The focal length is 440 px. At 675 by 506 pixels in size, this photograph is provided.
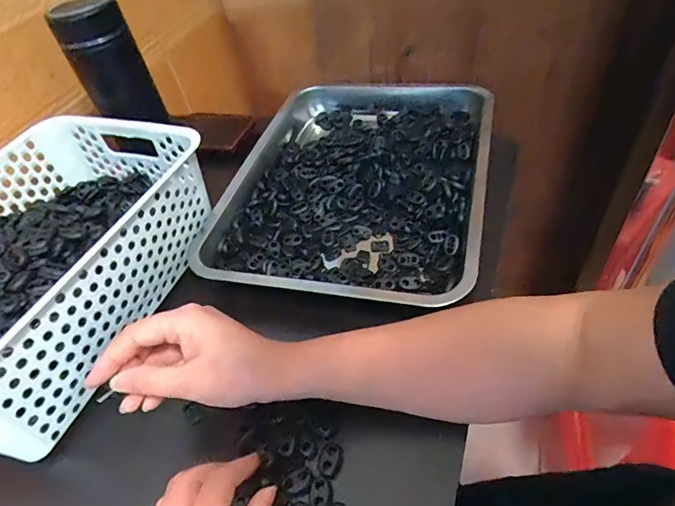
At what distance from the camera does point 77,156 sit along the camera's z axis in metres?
0.52

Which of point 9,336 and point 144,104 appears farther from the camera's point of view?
point 144,104

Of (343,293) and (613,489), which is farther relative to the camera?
(613,489)

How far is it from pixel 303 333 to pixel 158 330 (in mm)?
169

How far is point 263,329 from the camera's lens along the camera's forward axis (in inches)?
17.54

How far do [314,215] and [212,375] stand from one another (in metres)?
0.24

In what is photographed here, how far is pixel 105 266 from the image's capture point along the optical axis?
0.35 metres

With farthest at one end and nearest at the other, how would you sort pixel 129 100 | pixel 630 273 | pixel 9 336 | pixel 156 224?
1. pixel 630 273
2. pixel 129 100
3. pixel 156 224
4. pixel 9 336

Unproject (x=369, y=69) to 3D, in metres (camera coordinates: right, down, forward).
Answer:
(0.059, -0.341, 0.823)

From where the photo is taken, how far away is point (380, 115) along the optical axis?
0.63 metres

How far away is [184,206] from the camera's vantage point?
427 mm

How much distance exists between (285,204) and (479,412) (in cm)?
29.2

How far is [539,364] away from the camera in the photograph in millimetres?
295

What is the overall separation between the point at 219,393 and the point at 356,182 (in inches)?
11.25

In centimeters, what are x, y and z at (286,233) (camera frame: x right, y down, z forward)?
(-5.3, -2.0, 46.3)

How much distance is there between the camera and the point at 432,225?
0.43 meters

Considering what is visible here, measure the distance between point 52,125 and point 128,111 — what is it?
8.1cm

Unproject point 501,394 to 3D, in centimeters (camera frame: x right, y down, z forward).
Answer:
(11.2, 9.6, 30.3)

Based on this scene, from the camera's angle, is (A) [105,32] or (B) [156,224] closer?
(B) [156,224]

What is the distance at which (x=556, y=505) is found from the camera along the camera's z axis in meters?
0.45

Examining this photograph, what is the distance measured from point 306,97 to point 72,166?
0.32 m

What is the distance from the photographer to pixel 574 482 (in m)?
0.48

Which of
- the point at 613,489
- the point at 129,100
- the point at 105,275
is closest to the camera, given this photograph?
the point at 105,275
